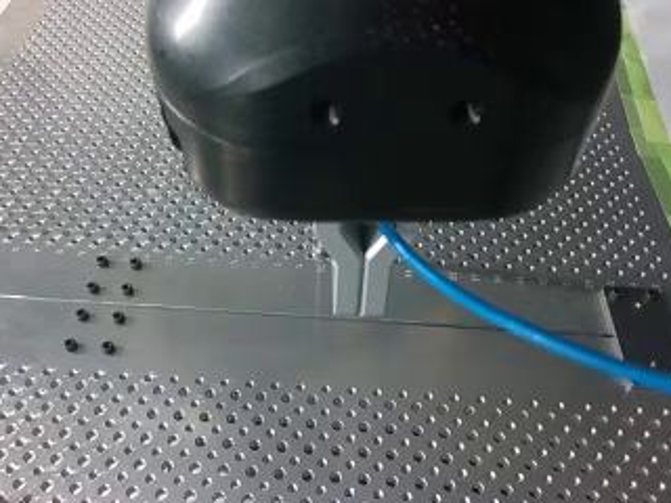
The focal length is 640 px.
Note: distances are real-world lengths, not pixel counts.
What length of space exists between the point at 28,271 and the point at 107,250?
7.0 centimetres

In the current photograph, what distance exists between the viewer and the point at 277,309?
1.785 feet

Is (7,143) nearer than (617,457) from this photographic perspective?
No

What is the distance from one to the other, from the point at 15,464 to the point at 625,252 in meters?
0.545

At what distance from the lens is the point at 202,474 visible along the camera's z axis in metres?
0.443

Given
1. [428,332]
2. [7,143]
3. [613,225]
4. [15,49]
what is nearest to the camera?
[428,332]

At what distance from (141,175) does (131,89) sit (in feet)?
0.511

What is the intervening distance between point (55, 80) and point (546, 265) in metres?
0.590

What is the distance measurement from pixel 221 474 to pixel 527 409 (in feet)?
0.772

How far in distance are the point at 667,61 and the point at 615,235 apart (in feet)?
1.131

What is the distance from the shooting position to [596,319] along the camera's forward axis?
0.553 meters

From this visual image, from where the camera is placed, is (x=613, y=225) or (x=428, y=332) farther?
(x=613, y=225)

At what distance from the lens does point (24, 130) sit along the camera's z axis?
27.14 inches

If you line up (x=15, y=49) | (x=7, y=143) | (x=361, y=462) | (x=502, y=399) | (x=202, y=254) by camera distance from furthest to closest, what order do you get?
(x=15, y=49), (x=7, y=143), (x=202, y=254), (x=502, y=399), (x=361, y=462)

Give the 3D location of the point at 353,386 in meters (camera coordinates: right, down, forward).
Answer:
(0.014, 0.106, 0.497)

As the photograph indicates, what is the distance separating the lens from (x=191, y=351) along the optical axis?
0.512 m

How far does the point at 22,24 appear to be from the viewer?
2.734 ft

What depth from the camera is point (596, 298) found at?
56.8cm

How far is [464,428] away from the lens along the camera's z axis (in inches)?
18.83

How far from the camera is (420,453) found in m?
0.467

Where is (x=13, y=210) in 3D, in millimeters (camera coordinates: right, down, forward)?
(-311, -40, 608)

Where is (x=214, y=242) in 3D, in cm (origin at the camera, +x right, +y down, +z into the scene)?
(-11.3, -0.9, 59.4)
